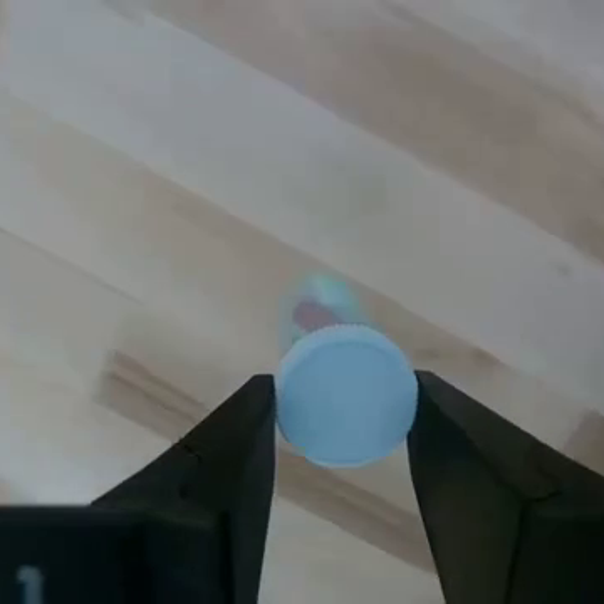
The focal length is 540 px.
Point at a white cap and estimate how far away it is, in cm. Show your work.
Pixel: (343, 376)
Opposite edges: (277, 395), (416, 395)
Span in the image = 416 − 277 = 139 px
Real span ≈ 2.5 cm
Depth = focal length × real span ÷ span in the image = 540 × 2.5 ÷ 139 = 9.7 cm
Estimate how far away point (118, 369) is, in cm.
20.2
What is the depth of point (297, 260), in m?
0.185
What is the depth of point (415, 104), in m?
0.169
